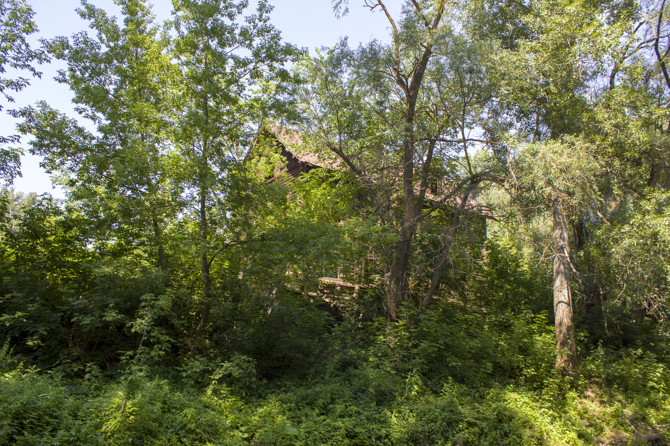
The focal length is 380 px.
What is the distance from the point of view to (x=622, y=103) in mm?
11852

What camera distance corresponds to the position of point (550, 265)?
12.4 metres

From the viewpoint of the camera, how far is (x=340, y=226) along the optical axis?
41.1ft

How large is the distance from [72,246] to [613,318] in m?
16.4

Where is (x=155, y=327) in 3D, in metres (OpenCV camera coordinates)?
(-4.44, 2.58, 9.45)

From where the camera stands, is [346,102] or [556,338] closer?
[556,338]

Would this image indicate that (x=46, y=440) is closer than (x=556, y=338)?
Yes

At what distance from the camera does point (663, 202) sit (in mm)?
11273

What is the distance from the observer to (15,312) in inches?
324

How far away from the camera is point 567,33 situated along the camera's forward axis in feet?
39.0

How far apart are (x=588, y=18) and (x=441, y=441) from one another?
13.1m

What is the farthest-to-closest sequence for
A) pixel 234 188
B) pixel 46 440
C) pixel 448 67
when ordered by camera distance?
pixel 448 67 → pixel 234 188 → pixel 46 440

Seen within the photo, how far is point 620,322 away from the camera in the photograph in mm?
12797

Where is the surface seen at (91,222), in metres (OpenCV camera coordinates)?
(-5.97, -0.02, 9.40)

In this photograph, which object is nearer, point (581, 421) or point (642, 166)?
point (581, 421)

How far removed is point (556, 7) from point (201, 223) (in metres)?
13.0

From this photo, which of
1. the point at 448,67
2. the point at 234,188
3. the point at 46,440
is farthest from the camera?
the point at 448,67

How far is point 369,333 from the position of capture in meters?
12.5

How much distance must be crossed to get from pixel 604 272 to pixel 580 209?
3147 millimetres

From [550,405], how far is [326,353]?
18.6ft

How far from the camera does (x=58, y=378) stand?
676cm

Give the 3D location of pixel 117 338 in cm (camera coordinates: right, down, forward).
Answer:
(-562, 298, 991)

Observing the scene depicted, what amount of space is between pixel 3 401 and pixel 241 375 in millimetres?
4564
